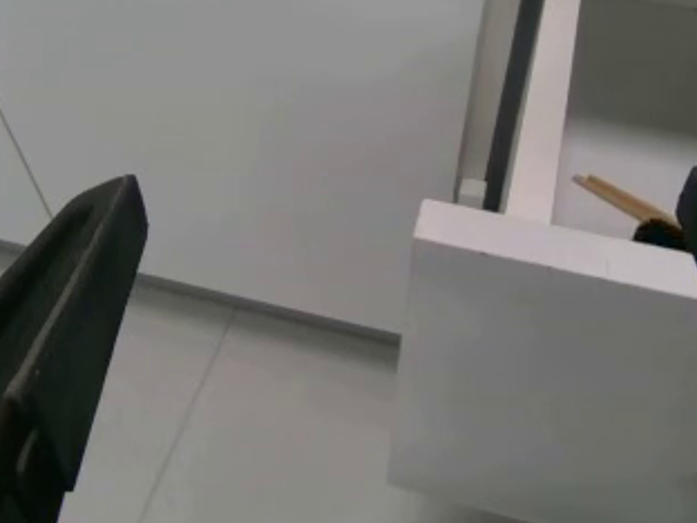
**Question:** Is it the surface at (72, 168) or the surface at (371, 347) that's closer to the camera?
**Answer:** The surface at (72, 168)

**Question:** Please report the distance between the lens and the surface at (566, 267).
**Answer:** 220 millimeters

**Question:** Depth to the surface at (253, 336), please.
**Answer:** 763 millimeters

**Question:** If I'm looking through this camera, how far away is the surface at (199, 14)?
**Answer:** 417 millimeters

